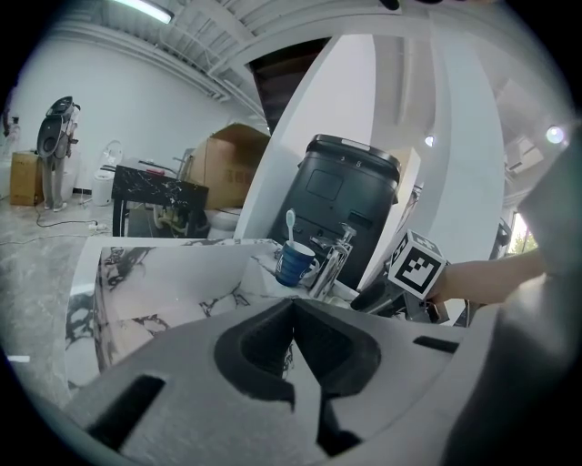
Could you estimate how far point (257,178) is from the camera? (in millimetres) 815 mm
Could you estimate how far point (395,198) is from the camera? (in millimetres) 611 mm
Could you estimate how far point (285,279) is from the camera? (in millimetres) 300 mm
